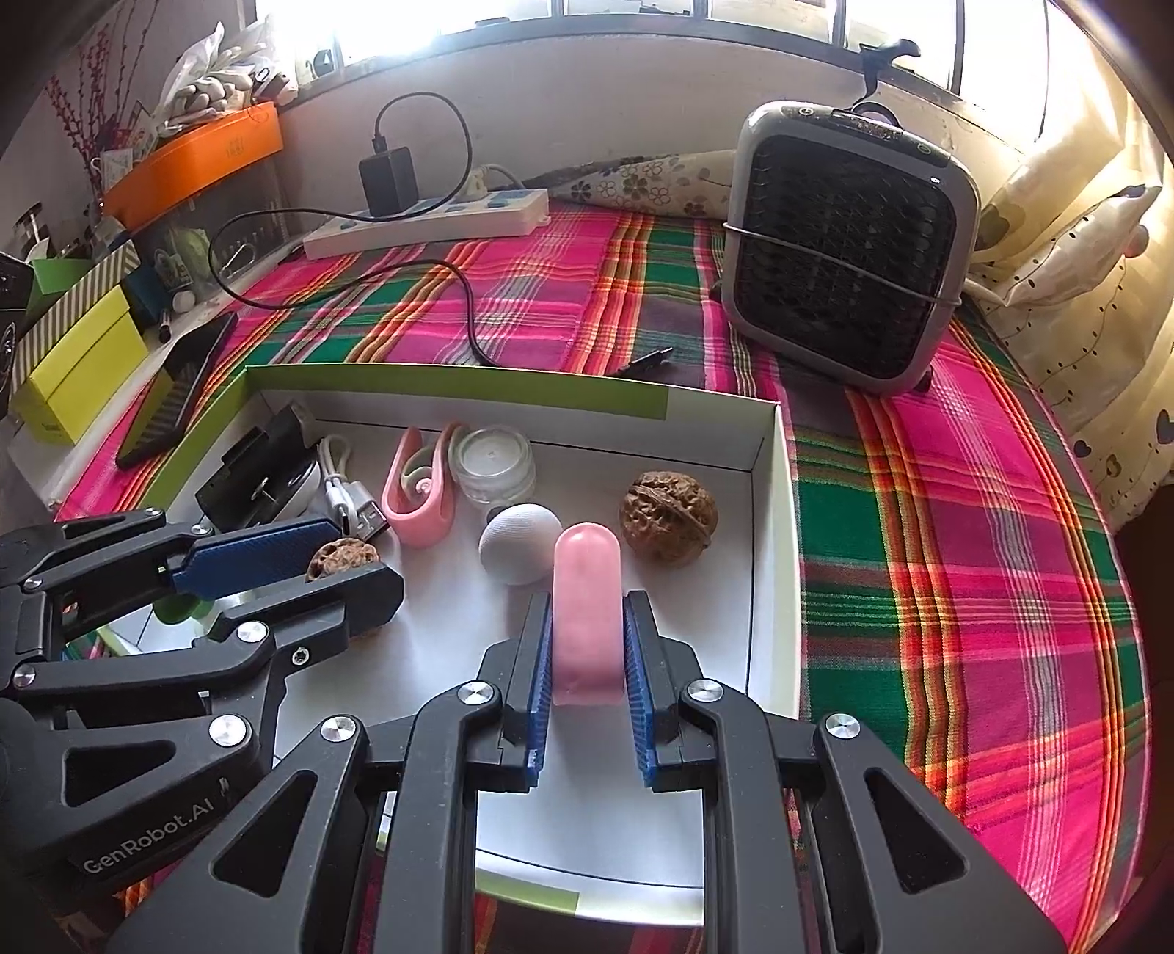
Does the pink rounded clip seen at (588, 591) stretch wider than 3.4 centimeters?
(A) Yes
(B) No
B
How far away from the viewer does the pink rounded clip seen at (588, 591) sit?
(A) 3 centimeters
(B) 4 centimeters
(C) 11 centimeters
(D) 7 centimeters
C
